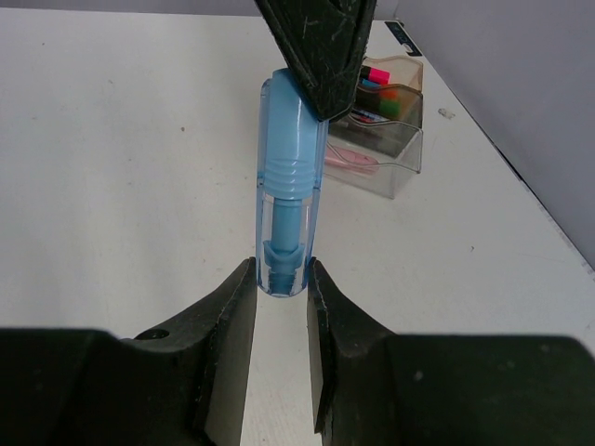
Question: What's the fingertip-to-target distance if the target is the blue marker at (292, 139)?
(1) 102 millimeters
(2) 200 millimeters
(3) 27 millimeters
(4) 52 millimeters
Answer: 4

